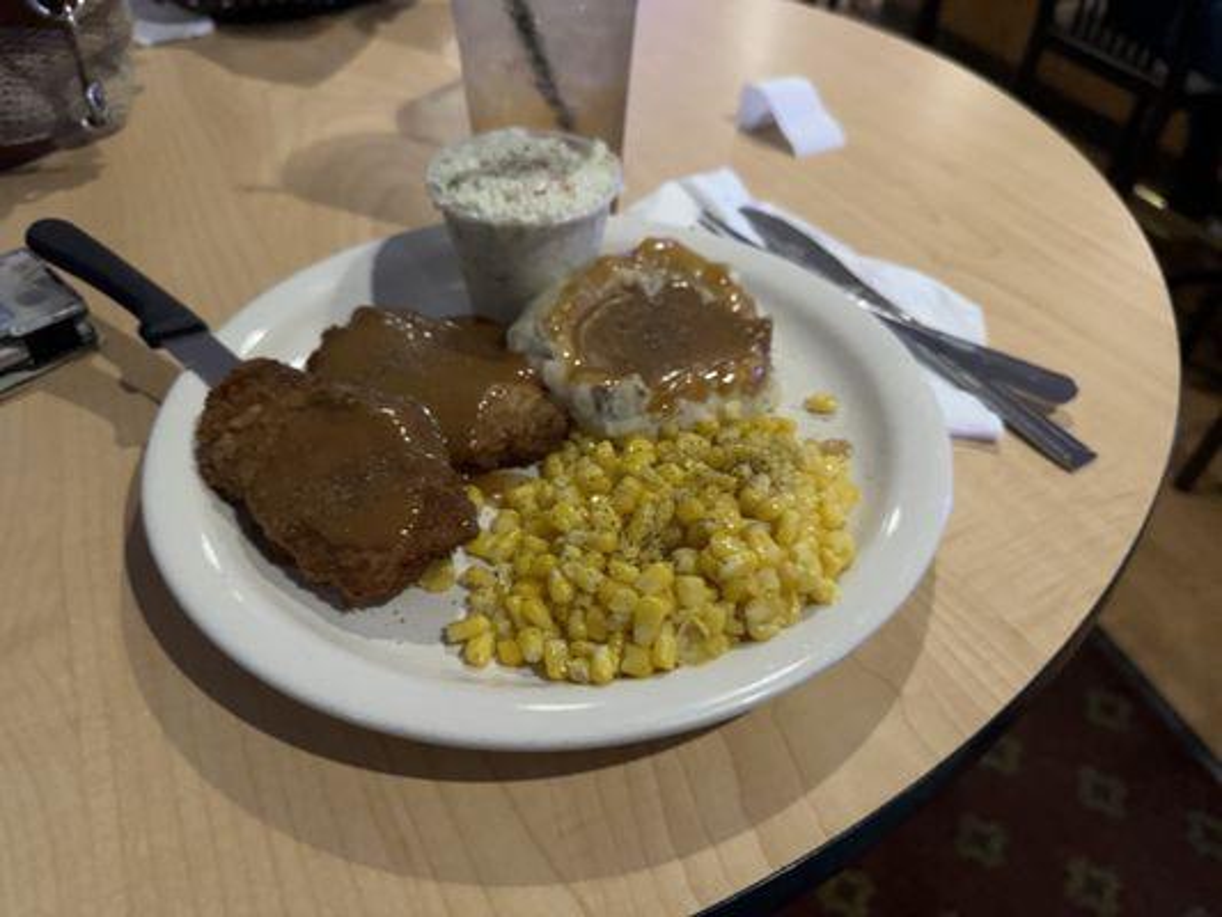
Who is nearer to the camera, the fried cutlet with gravy at 335,477 or the silver butter knife at 945,356?
The fried cutlet with gravy
Seen from the camera, which is farther off, the silver fork or the white plate?
The silver fork
What is the length of the silver fork at its widest or tallest, whichever is longer? Report lengths in millimeters. Spell it out.
One hundred seventy-four millimetres
If you measured the buttered corn with a tape, what would you get along its longest side? Report lengths in millimeters. Spell it out.
One hundred forty-one millimetres
